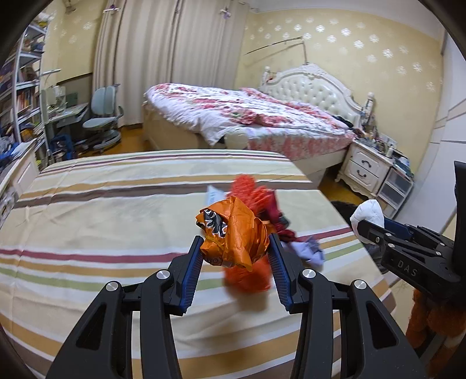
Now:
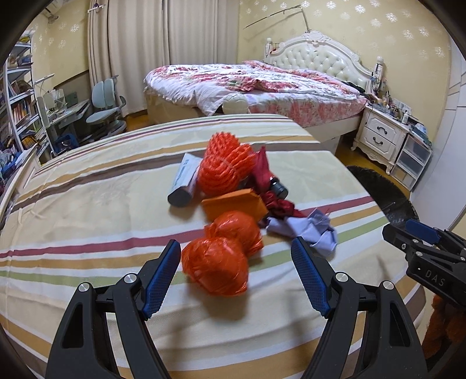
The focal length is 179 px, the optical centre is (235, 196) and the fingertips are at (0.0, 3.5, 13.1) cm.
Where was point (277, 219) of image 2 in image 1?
[285, 243]
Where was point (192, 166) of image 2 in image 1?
[219, 198]
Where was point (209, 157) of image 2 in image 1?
[238, 195]
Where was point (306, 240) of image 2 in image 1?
[303, 257]
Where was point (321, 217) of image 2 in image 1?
[314, 242]
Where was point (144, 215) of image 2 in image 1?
[178, 233]
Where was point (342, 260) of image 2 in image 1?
[328, 271]
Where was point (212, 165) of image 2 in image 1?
[242, 202]
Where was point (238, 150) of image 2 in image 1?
[258, 191]
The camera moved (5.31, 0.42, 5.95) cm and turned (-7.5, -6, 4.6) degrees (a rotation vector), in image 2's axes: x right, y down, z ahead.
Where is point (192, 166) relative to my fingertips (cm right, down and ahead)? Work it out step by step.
Same point in image 1: (219, 198)
Lens distortion: small
Corrected for the turn = (219, 198) rotated by (7.5, 6, -4.6) degrees = (237, 175)
Shift in x = 237 - 192 = 45 px
Pixels from centre = 237 - 235 = 2 px
Depth = (focal length * move right - pixels from centre * move ahead) / shift = (179 * 5.31 - 2 * 5.95) / 45 = (950.49 - 11.9) / 45 = 938.59 / 45 = 20.9 cm
Right of the camera ≈ -5.1 cm
Down from the camera ≈ -3.6 cm
From the fingertips = (right, down, depth) - fingertips = (-5.1, -3.6, 20.9) - (0.0, 3.5, 13.1) = (-5.1, -7.1, 7.8) cm
Is that point where the fingertips would close? no
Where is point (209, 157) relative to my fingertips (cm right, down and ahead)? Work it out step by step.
Same point in image 1: (238, 195)
Lens distortion: small
Corrected for the turn = (238, 195) rotated by (7.5, 6, -4.6) degrees = (256, 170)
Shift in x = 256 - 209 = 47 px
Pixels from centre = 256 - 235 = 21 px
Depth = (focal length * move right - pixels from centre * move ahead) / shift = (179 * 5.31 - 21 * 5.95) / 47 = (950.49 - 124.95) / 47 = 825.54 / 47 = 17.6 cm
Right of the camera = (x - centre x) * depth / focal length = (209 - 235) * 17.6 / 179 = -2.6 cm
Down from the camera = (y - centre y) * depth / focal length = (157 - 196) * 17.6 / 179 = -3.8 cm
From the fingertips = (right, down, depth) - fingertips = (-2.6, -3.8, 17.6) - (0.0, 3.5, 13.1) = (-2.6, -7.3, 4.5) cm
Is that point where the fingertips would close? no
